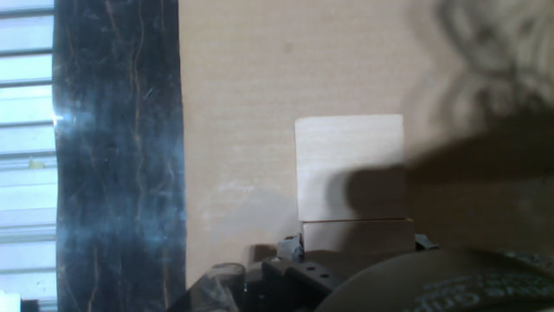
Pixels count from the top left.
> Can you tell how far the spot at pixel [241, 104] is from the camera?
0.233m
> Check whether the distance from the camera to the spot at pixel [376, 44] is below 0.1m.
No
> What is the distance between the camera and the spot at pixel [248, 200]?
0.227m
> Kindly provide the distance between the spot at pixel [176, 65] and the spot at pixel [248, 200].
0.095m
